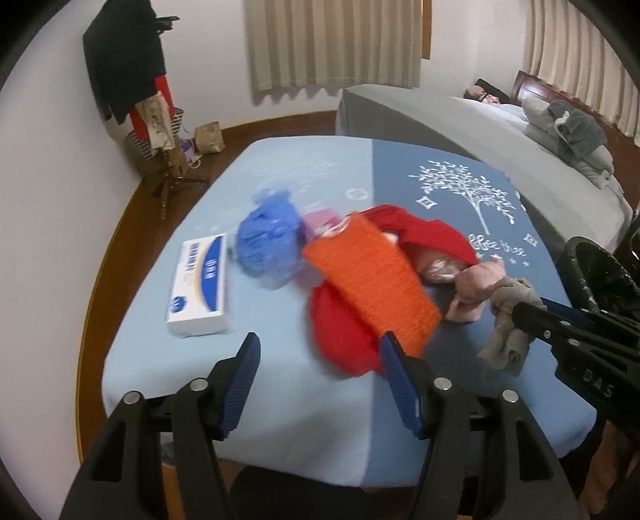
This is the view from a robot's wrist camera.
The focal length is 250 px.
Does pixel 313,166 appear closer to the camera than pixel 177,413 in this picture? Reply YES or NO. NO
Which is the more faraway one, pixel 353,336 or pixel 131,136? pixel 131,136
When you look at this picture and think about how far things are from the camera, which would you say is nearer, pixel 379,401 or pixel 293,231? pixel 379,401
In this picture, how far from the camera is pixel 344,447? 14.7 cm
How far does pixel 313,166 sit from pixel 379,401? 37.1 cm
